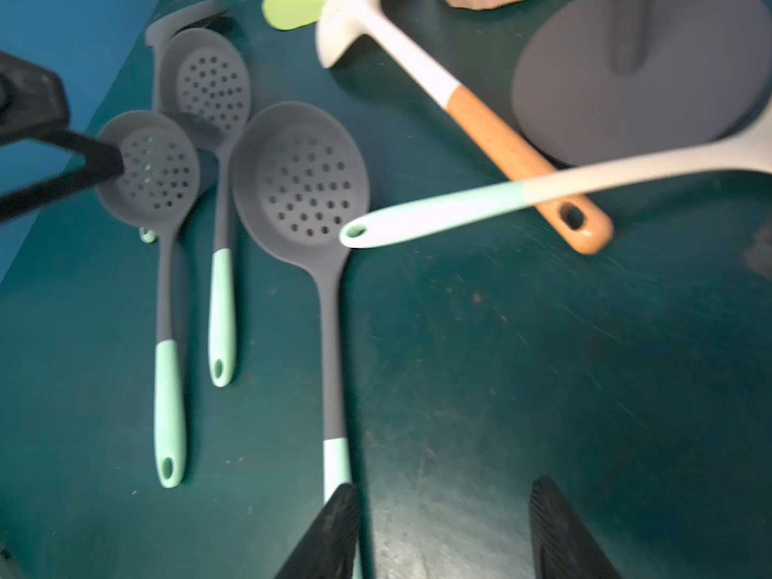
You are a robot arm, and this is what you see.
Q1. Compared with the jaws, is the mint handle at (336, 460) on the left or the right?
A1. left

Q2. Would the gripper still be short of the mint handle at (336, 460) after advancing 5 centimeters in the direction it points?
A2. yes

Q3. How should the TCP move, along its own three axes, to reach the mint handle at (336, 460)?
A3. left: 5.6 centimeters, down: 8.1 centimeters, forward: 8.3 centimeters

